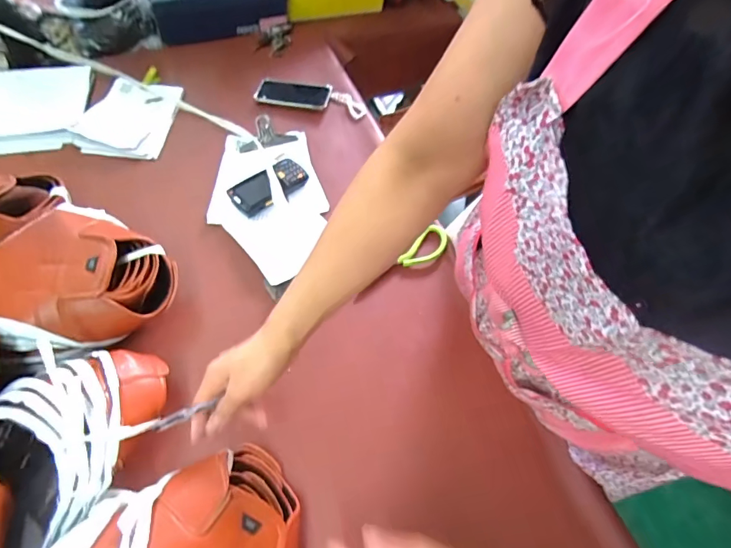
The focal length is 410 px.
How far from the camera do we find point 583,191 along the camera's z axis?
0.766 feet

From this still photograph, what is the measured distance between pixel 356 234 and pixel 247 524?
0.999ft

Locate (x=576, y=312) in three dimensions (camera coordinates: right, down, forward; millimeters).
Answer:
(109, 20, 230)

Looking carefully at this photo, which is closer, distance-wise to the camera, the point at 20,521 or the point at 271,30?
the point at 20,521

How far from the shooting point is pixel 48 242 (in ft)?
1.684

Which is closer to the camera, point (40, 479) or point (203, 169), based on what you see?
point (40, 479)

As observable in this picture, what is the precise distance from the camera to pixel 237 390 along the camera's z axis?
0.413m

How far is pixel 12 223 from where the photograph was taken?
0.568 meters

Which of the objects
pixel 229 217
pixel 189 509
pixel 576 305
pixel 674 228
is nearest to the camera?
pixel 674 228

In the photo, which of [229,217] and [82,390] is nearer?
[82,390]

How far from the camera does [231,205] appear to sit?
28.31 inches

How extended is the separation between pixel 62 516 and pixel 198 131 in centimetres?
71.7

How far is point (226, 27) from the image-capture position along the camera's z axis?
1.012 metres

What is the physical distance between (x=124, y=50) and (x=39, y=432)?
92.7cm

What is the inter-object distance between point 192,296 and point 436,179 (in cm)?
44.5

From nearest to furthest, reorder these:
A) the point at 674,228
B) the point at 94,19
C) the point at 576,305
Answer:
the point at 674,228, the point at 576,305, the point at 94,19

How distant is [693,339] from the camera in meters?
0.203

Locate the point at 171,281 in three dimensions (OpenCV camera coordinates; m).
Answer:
(-0.278, 0.011, 0.567)

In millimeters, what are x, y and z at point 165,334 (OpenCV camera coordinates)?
(-296, 89, 583)

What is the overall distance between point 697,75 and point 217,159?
786mm

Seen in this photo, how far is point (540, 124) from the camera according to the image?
24.2 centimetres

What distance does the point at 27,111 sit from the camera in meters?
0.891

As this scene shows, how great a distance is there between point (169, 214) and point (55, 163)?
10.95 inches
